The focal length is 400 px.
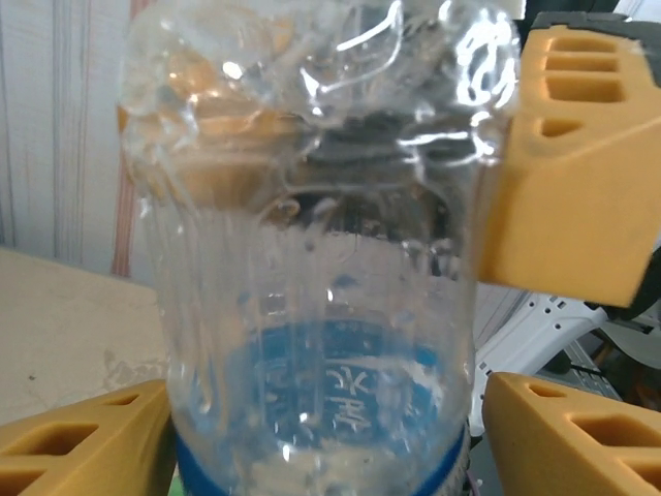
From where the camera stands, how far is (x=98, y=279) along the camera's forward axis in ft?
2.197

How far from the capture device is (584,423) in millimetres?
70

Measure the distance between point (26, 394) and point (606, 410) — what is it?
1.939ft

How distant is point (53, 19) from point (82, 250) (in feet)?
1.243

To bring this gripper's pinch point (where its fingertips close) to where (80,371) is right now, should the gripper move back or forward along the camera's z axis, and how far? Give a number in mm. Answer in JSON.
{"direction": "forward", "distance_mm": 425}

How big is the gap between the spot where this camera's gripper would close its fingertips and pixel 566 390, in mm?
49

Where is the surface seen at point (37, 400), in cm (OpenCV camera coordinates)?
(-34.2, 18.4, 47.2)

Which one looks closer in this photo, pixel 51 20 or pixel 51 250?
pixel 51 20

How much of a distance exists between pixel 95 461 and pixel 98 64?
0.677 metres

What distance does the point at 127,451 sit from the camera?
0.070m

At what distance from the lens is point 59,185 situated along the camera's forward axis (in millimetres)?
678

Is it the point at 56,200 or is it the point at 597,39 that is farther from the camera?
the point at 56,200

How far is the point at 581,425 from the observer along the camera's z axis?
0.228 feet

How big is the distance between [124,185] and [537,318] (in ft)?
2.117

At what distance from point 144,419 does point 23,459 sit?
0.063ft

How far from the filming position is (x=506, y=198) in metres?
0.048

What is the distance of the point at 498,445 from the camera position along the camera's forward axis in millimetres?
87

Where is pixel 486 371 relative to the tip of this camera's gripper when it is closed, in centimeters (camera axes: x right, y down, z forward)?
(17.8, 10.6, 35.1)

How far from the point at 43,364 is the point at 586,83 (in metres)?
0.630

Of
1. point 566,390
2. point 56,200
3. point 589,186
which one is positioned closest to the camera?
point 589,186

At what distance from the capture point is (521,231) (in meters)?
0.050

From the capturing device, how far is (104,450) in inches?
2.51

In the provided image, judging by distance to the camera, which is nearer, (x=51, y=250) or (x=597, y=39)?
(x=597, y=39)

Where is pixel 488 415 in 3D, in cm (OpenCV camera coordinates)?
(3.7, 3.9, 9.2)

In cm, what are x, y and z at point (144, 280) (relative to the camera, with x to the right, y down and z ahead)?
(-35.0, 6.7, 76.9)

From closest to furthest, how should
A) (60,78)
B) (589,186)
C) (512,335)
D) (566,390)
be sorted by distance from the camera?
(589,186) → (566,390) → (512,335) → (60,78)

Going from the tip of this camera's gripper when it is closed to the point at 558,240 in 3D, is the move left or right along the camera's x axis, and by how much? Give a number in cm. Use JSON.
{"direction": "right", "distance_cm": 3.0}
